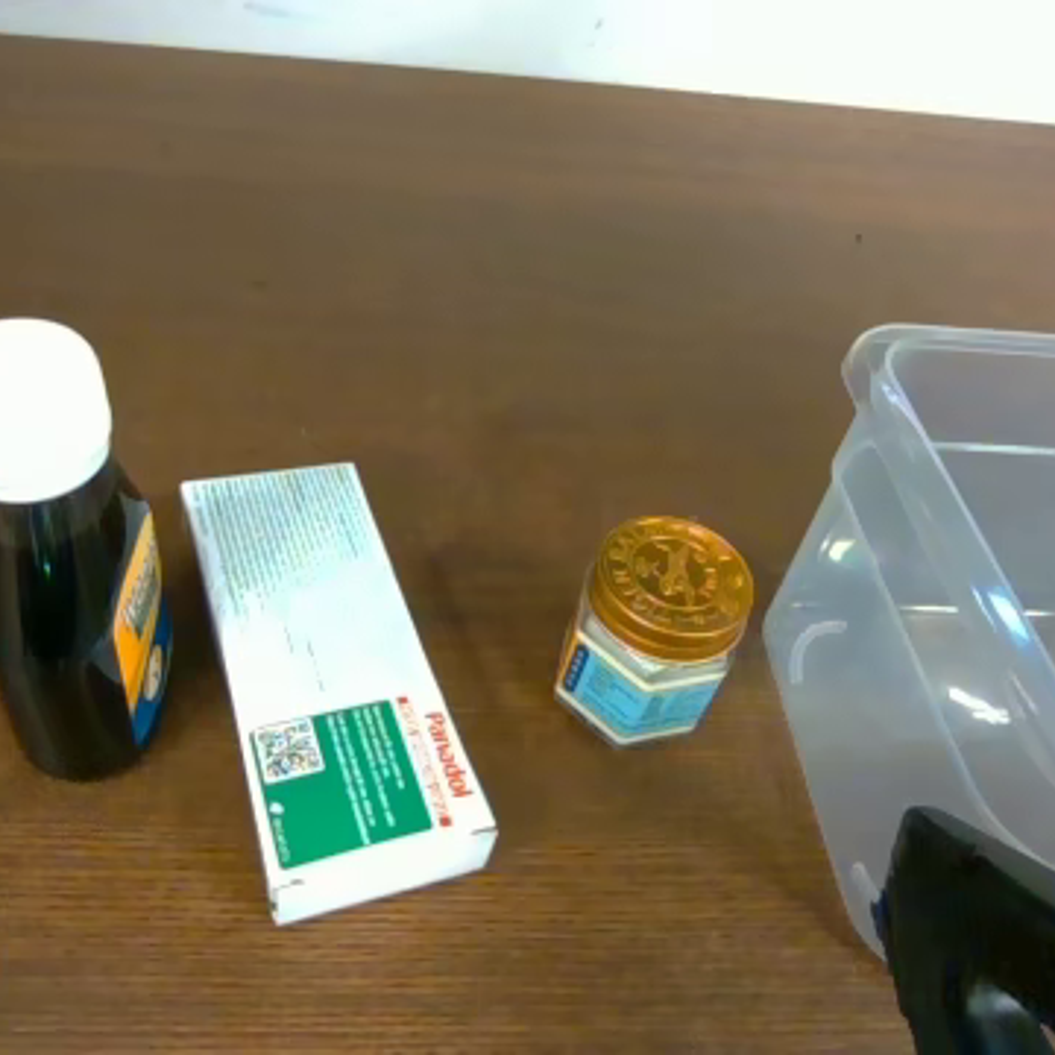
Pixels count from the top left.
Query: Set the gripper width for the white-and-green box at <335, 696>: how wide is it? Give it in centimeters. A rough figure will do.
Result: 5 cm.
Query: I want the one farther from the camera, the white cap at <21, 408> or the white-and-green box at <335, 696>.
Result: The white-and-green box.
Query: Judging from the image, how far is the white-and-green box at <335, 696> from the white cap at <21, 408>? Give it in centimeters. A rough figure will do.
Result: 10 cm.
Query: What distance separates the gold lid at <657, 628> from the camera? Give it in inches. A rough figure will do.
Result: 9 in.
